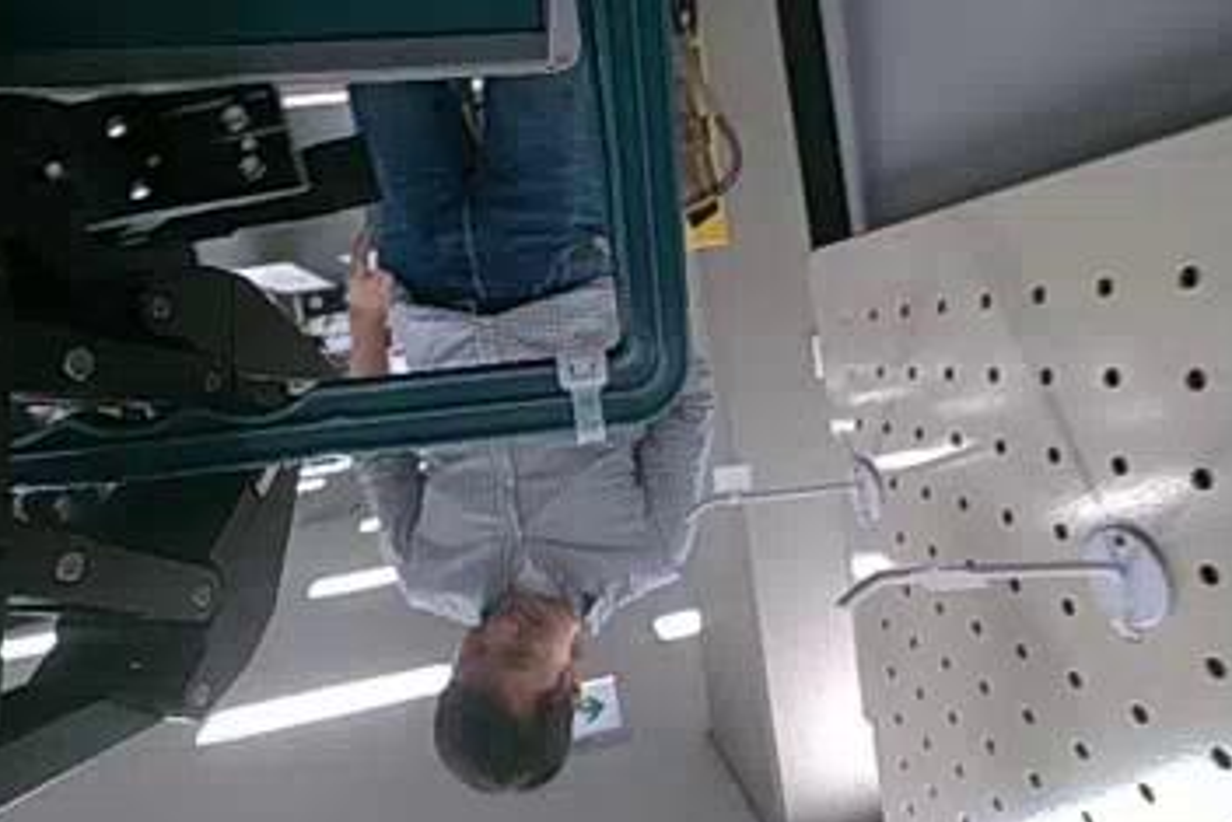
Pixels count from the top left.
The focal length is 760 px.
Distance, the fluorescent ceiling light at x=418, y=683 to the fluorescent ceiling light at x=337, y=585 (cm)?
56.1
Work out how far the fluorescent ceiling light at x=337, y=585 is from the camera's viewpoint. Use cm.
318.3
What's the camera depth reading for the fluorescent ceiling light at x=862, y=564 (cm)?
44.2
